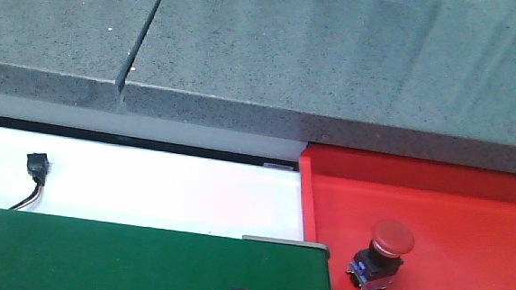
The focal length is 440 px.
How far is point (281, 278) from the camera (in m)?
0.363
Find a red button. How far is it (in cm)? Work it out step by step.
Position in the image: (393, 238)
Edges: (373, 238), (413, 238)
Span in the image = 413 - 373 = 40 px
Actual span ≈ 3.5 cm
Distance from the camera = focal length × actual span / span in the image = 440 × 3.5 / 40 = 38.5 cm
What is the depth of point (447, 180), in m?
0.541
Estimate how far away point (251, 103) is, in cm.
48.3
